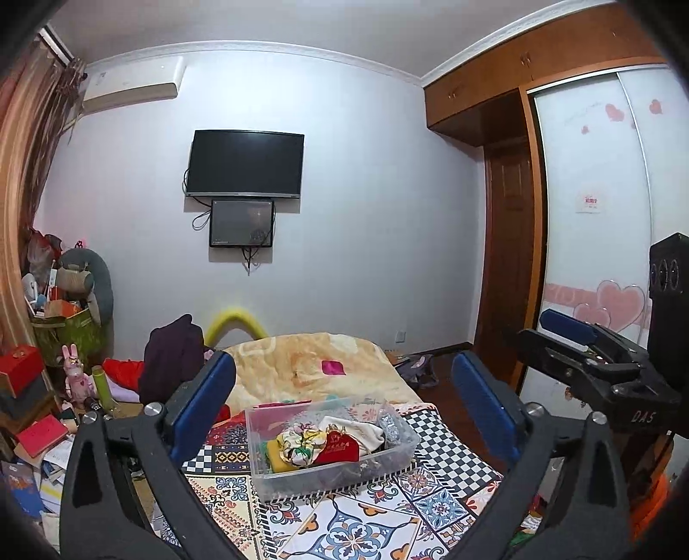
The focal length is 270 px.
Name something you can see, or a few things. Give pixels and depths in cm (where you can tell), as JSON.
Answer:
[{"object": "floral scrunchie", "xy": [299, 442], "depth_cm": 32.2}, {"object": "red pouch", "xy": [340, 448], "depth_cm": 32.0}, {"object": "patterned quilt", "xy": [366, 521]}, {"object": "fluffy peach blanket", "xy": [310, 366], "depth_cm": 91.8}, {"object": "bin", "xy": [332, 468], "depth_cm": 29.2}, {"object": "cream cloth", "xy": [360, 431], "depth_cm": 36.8}]

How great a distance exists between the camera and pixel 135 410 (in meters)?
0.69

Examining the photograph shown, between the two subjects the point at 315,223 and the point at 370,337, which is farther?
the point at 370,337

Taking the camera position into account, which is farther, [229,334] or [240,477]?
[229,334]

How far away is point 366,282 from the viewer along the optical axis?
193.1 centimetres

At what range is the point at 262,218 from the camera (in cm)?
152.9

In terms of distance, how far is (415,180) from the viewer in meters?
1.98

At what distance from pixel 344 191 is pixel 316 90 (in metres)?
0.83

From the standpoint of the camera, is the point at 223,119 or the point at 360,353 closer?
the point at 360,353

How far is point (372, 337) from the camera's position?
79.50 inches

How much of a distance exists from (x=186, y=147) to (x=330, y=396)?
1663 millimetres

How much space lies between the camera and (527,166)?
1.70m

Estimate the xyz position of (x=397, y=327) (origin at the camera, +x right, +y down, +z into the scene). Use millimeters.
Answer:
(430, 399, 2096)

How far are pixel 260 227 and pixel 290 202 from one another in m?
0.27

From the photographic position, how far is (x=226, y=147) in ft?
4.51

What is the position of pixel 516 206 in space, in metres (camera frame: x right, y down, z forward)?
(1.485, -0.612, 1.873)

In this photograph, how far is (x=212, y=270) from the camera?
1.53m

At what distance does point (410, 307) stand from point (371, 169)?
113.1cm
